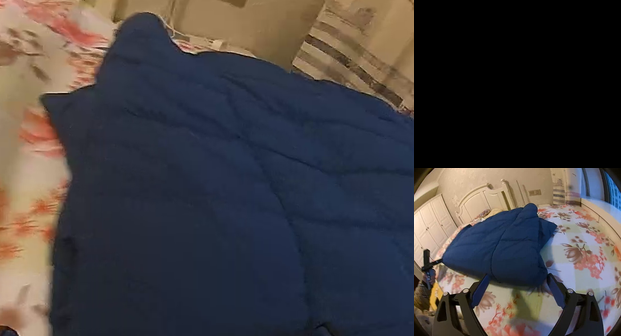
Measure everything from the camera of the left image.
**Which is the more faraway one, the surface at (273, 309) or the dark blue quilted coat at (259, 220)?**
The dark blue quilted coat at (259, 220).

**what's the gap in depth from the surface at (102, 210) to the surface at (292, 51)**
118.7cm.

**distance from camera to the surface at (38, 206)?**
15.6cm.

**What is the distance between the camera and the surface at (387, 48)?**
89.3cm.

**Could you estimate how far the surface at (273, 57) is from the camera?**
133.0cm.

